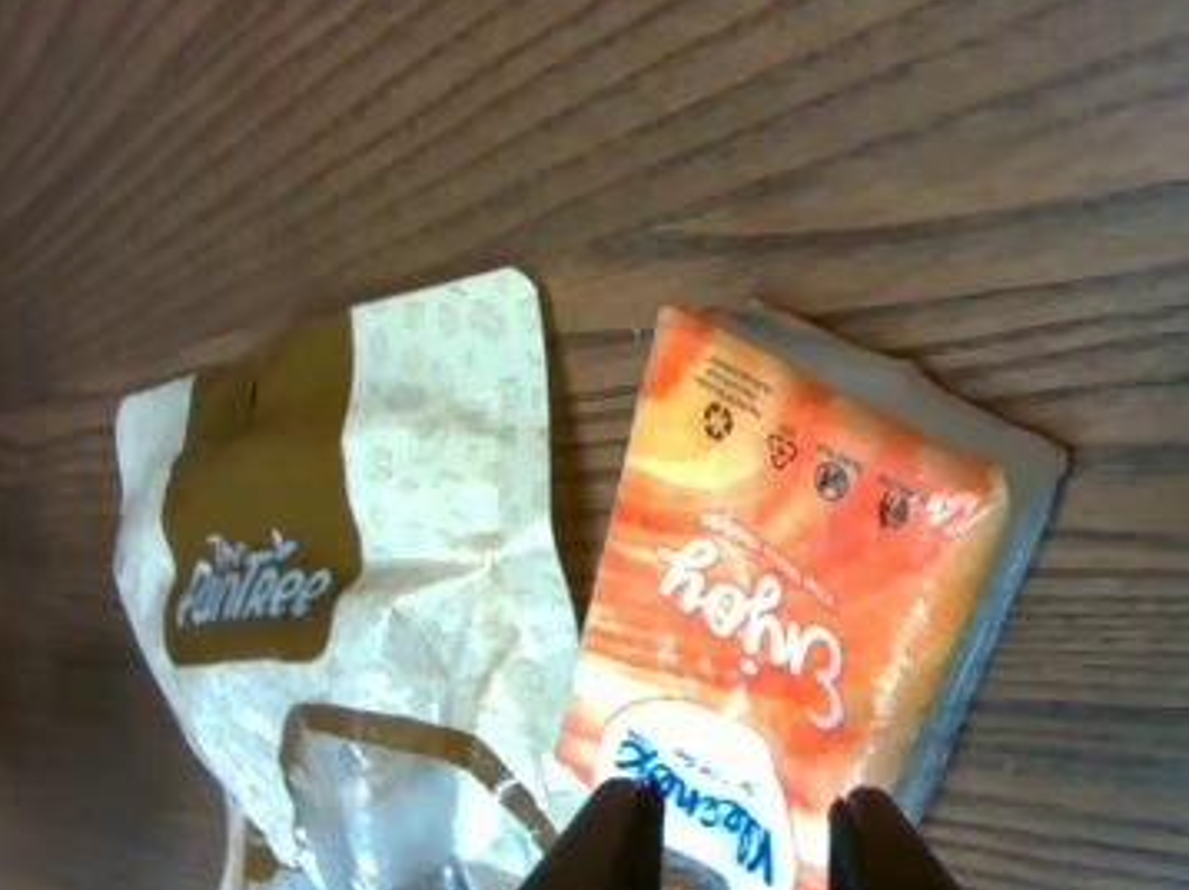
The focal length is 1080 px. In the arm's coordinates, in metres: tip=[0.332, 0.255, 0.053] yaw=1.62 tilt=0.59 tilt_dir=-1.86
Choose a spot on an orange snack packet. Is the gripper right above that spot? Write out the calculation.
Orange snack packet: at (818, 526)
Going straight down, the gripper lands at: (920, 686)
Gap right in the picture: about -0.013 m
Gap up in the picture: about 0.018 m
Picture right, in the arm's axes = (cos(yaw), sin(yaw)) = (cos(1.62), sin(1.62)) = (-0.049, 0.999)
Picture up, in the arm's axes = (-sin(yaw), cos(yaw)) = (-0.999, -0.049)
Move = gap right * picture right + gap up * picture up = -0.013 * (-0.049, 0.999) + 0.018 * (-0.999, -0.049) = (-0.017, -0.014) m
Target = tip + move = (0.332, 0.255) + (-0.017, -0.014) = (0.315, 0.241) m
Length of the move = sqrt((-0.017)^2 + (-0.014)^2) = 0.022 m
Lined up (within 0.02 m)? 0.022 >= 0.02, so no
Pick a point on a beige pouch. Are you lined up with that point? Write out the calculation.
Beige pouch: at (347, 602)
Going straight down, the gripper lands at: (920, 686)
Gap right in the picture: about -0.111 m
Gap up in the picture: about -0.017 m, after correcting for the viewing angle (in raw pixels, the point is above the landing spot)
Picture right, in the arm's axes = (cos(yaw), sin(yaw)) = (cos(1.62), sin(1.62)) = (-0.049, 0.999)
Picture up, in the arm's axes = (-sin(yaw), cos(yaw)) = (-0.999, -0.049)
Move = gap right * picture right + gap up * picture up = -0.111 * (-0.049, 0.999) + (-0.017) * (-0.999, -0.049) = (0.022, -0.110) m
Target = tip + move = (0.332, 0.255) + (0.022, -0.110) = (0.354, 0.145) m
Length of the move = sqrt(0.022^2 + (-0.110)^2) = 0.112 m
Lined up (within 0.02 m)? 0.112 >= 0.02, so no
